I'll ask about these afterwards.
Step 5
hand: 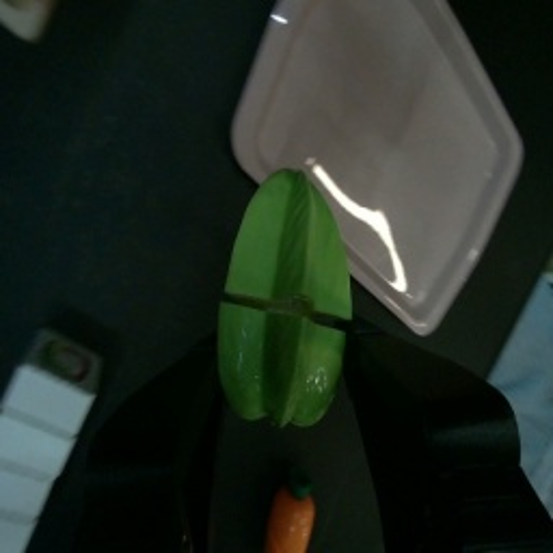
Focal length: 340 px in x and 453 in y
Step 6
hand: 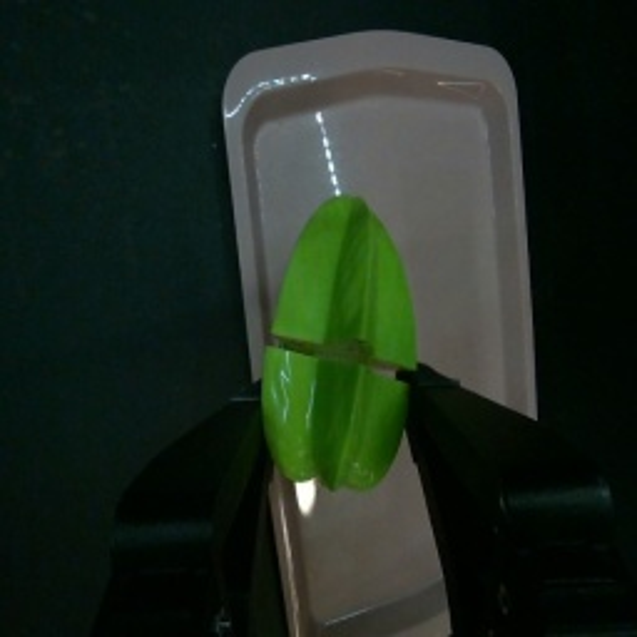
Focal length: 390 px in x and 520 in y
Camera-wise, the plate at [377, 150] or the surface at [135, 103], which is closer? the surface at [135, 103]
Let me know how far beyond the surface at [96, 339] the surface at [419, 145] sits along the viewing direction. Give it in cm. approx. 3.5 cm
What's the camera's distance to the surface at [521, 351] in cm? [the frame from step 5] approx. 36.7 cm
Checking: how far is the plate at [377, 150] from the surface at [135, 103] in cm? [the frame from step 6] approx. 10.2 cm
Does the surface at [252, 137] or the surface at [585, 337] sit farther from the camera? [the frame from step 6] the surface at [585, 337]
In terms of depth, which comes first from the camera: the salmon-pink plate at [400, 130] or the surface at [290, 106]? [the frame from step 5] the surface at [290, 106]
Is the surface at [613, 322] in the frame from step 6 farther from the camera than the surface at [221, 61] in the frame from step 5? yes
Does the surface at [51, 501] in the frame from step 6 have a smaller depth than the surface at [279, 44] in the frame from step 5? yes
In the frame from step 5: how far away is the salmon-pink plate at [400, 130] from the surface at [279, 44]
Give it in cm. approx. 10.0 cm
